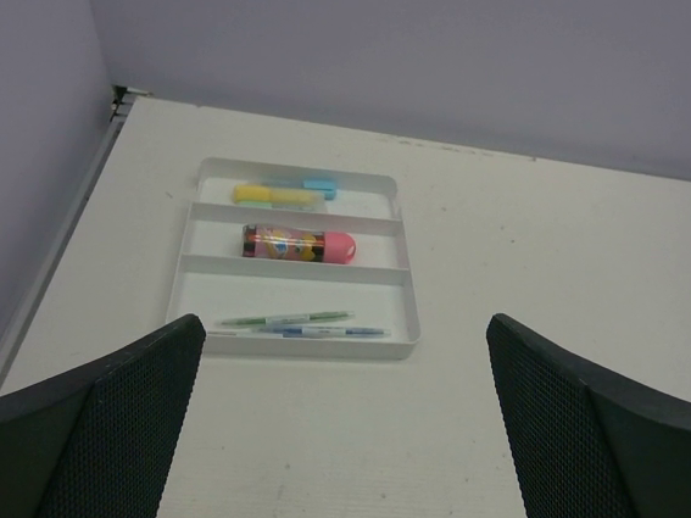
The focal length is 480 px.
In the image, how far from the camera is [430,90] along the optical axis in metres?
0.758

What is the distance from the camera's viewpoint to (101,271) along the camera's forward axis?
53.2cm

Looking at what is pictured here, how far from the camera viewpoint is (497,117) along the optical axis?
31.35 inches

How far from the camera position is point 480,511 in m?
0.435

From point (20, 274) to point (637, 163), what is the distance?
3.253 feet

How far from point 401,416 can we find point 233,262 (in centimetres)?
24.8

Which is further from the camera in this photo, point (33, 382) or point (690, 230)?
point (690, 230)

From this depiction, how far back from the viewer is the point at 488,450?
474mm

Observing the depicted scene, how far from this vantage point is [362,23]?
67.6cm

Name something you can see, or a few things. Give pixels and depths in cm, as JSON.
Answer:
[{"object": "pale green pen", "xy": [288, 319], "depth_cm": 52.8}, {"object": "yellow marker", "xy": [267, 194], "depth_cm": 62.2}, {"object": "blue-grey pen", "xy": [328, 330], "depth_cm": 52.7}, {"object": "stubby pink-and-brown marker", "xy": [297, 244], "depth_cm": 54.7}]

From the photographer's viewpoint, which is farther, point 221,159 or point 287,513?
point 221,159

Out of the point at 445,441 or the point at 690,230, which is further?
the point at 690,230

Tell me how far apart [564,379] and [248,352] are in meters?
0.433

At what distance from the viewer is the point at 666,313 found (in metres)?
0.635

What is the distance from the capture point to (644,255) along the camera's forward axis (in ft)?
2.312

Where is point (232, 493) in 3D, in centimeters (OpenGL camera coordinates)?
(-9.9, -20.4, -41.4)

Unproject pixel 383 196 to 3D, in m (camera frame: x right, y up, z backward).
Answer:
(0.054, 0.089, -0.680)

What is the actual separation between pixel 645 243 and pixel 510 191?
8.96 inches
